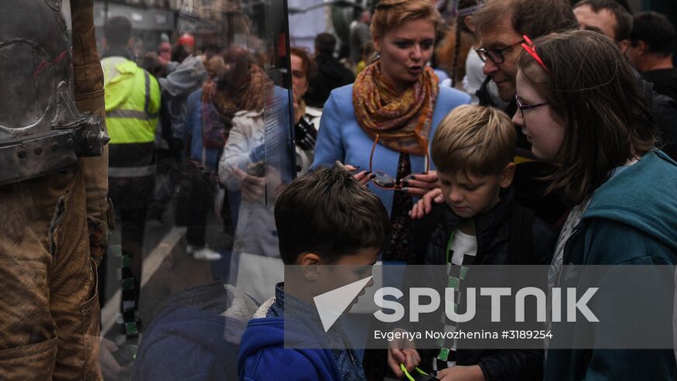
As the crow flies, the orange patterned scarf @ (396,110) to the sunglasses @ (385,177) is 0.26 m.
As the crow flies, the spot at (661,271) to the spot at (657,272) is 0.01 m.
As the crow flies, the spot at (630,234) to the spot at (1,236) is 1.47 m.
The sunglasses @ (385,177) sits 3.15 m from the camera.
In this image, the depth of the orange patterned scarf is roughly 3.25 m.
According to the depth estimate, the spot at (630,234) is 2.07 m from the camera.
